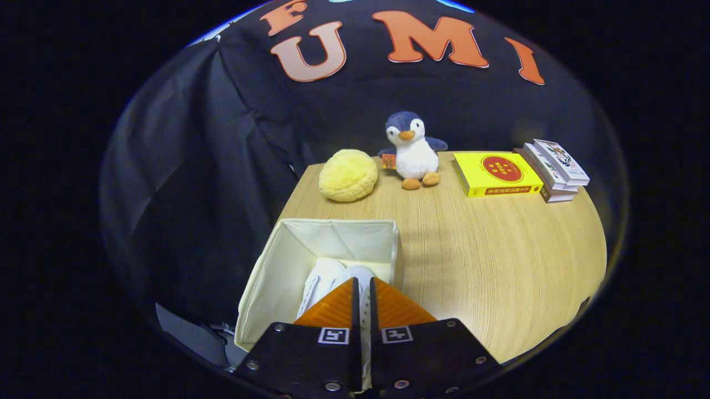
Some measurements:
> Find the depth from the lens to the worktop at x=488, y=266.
around 11.1in
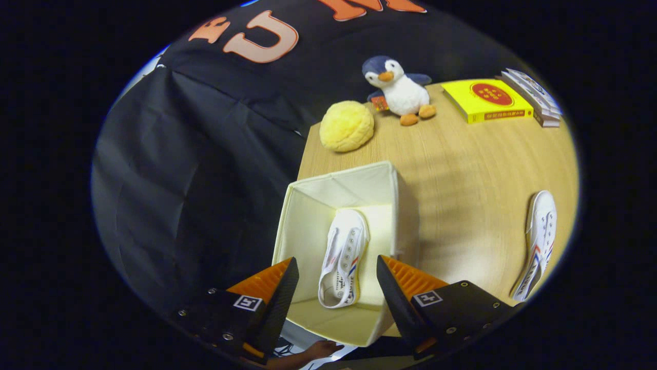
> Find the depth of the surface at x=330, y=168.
around 20.3in
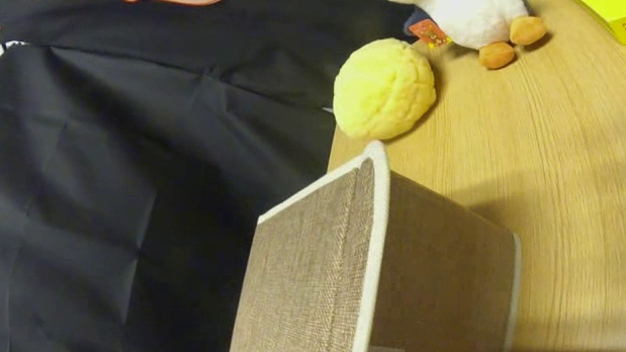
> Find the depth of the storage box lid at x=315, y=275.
around 6.8in
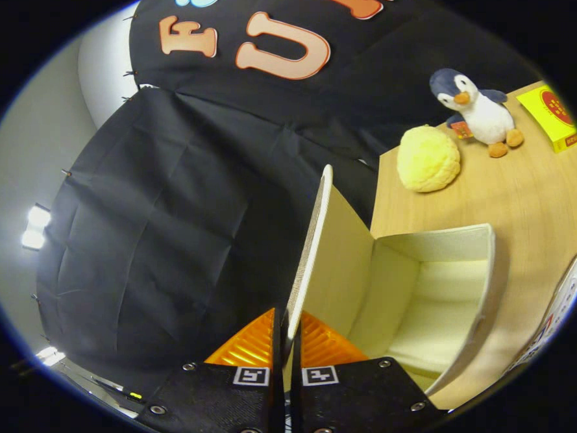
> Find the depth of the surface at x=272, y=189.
around 37.4in
